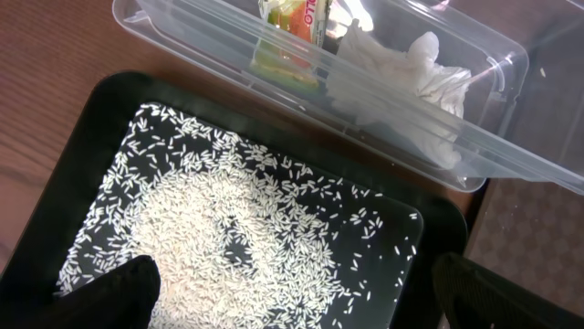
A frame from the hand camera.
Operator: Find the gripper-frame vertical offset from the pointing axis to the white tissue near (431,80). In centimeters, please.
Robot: Up by 3.2cm
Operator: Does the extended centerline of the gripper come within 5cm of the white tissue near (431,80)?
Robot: No
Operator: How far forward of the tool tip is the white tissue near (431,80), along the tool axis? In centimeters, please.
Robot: Roughly 15.1cm
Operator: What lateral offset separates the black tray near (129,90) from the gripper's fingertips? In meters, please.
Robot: Left by 0.117m
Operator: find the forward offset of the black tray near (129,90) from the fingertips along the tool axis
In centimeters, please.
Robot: Roughly 14.1cm
